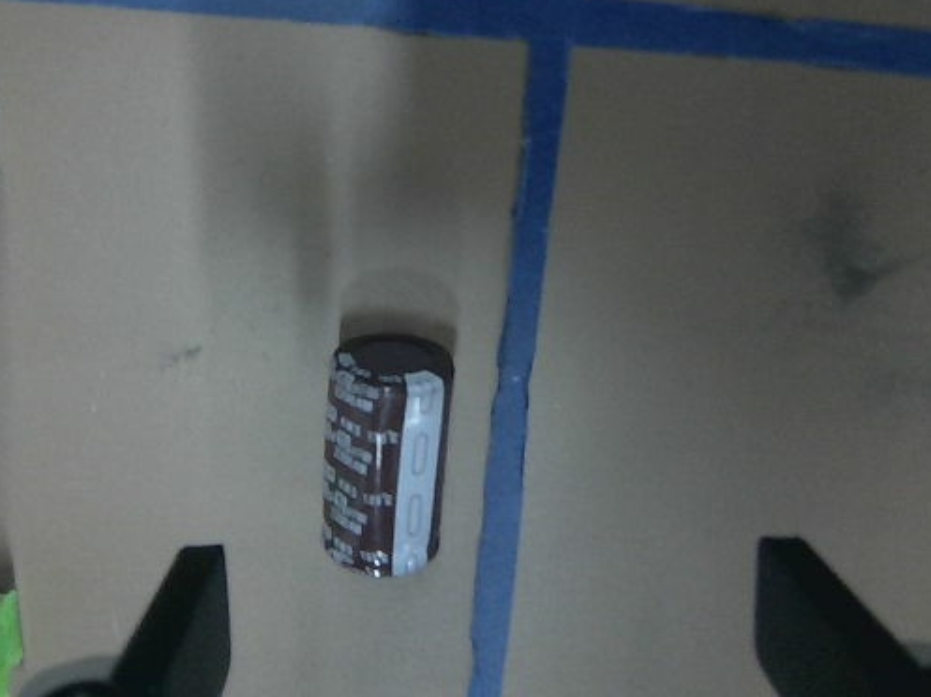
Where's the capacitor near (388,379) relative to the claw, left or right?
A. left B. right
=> A
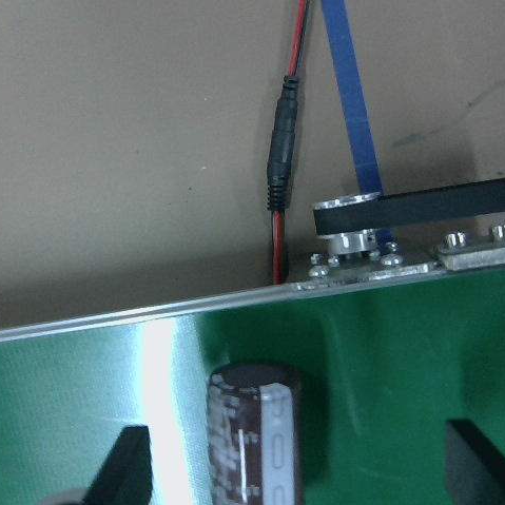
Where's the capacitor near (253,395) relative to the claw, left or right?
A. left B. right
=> A
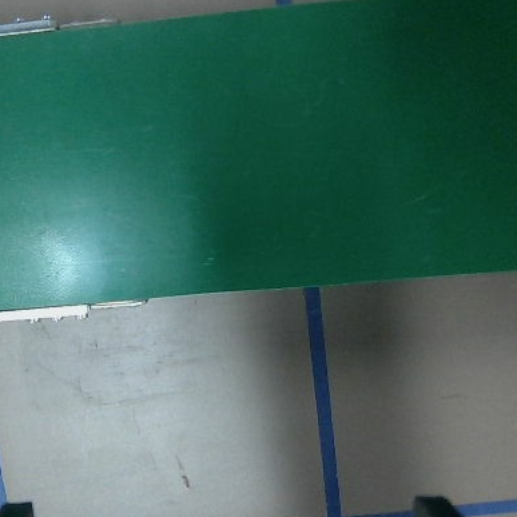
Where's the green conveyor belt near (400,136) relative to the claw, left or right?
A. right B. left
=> A
